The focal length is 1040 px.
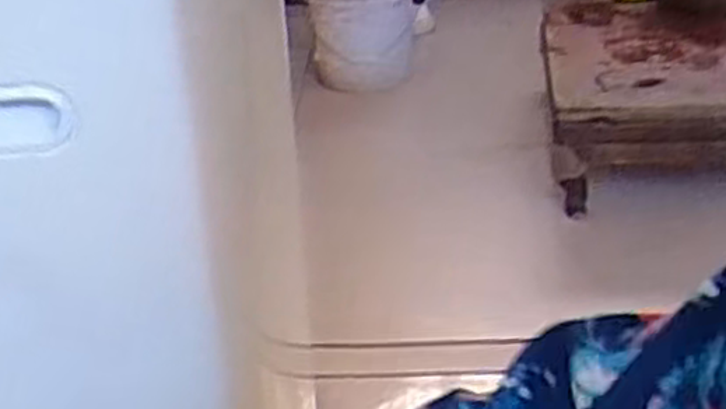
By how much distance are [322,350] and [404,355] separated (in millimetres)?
112

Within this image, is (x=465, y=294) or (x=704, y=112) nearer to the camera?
(x=704, y=112)

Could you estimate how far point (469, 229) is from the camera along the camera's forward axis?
2041mm

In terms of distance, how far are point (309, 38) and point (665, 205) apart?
0.954 metres

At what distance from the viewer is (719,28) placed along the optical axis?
75.06 inches

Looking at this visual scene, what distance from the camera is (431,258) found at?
209.8 cm

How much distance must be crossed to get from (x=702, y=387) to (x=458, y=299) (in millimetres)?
1841

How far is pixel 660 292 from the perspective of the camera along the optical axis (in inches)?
66.45

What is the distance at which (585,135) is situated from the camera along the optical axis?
64.72 inches

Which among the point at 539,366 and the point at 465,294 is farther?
the point at 465,294

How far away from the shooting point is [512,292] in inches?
81.34

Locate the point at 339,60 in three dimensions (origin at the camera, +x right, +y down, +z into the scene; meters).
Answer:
(-0.056, -0.328, 2.414)

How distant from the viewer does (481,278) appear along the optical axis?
2076mm

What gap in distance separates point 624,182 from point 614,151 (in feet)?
0.169

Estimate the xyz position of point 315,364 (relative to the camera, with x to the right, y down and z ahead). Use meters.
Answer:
(-0.063, 0.212, 1.368)

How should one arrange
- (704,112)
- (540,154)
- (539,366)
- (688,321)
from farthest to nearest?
(540,154) > (704,112) > (539,366) > (688,321)

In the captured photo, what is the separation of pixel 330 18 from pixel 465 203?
57.7cm

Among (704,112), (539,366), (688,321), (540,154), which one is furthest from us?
(540,154)

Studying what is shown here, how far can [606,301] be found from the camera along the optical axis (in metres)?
1.672

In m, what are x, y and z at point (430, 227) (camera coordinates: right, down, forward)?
(0.132, 0.046, 2.086)

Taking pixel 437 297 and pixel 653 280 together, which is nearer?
pixel 653 280

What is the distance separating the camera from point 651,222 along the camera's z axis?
168.0 cm

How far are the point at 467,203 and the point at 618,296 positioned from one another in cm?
42.9
